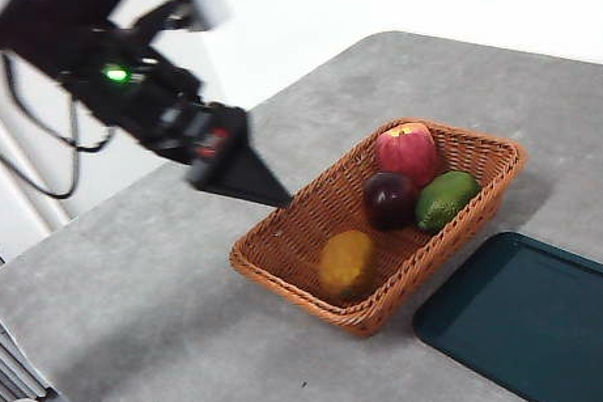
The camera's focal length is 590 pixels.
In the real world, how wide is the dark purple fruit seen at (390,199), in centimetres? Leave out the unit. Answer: 6
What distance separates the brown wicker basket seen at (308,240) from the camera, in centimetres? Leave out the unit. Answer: 65
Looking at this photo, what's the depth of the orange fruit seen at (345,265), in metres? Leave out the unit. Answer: 0.55
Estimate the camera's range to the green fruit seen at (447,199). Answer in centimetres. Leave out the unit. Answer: 59
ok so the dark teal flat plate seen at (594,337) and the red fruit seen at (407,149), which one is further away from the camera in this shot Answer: red fruit
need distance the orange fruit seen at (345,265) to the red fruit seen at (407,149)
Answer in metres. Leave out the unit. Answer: 0.17
